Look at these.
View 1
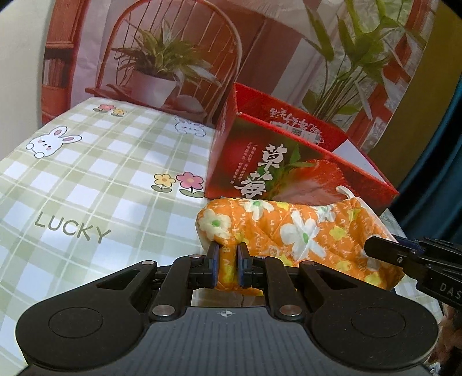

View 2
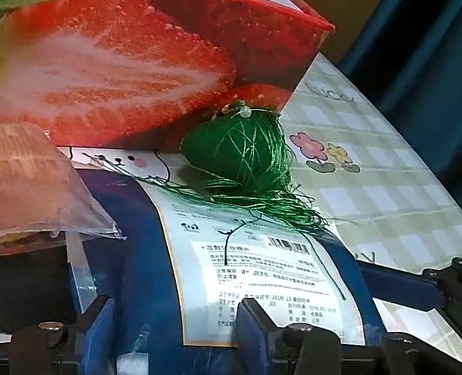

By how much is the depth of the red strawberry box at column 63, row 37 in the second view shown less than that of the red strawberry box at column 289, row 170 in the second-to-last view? 5.4 centimeters
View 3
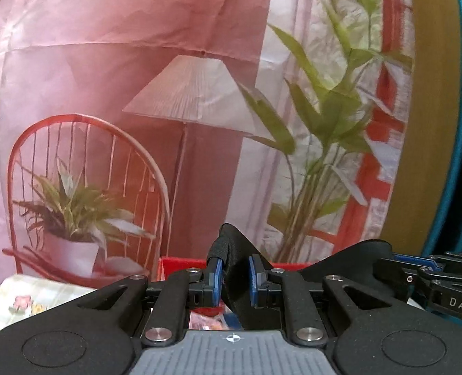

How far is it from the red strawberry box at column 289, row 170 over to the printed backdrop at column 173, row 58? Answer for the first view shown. 44.6 centimeters
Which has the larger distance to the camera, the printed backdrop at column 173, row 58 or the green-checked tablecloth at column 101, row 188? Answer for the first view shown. The printed backdrop
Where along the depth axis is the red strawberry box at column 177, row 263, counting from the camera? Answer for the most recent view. 35.1 centimeters
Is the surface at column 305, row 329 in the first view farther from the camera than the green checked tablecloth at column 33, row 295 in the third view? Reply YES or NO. NO
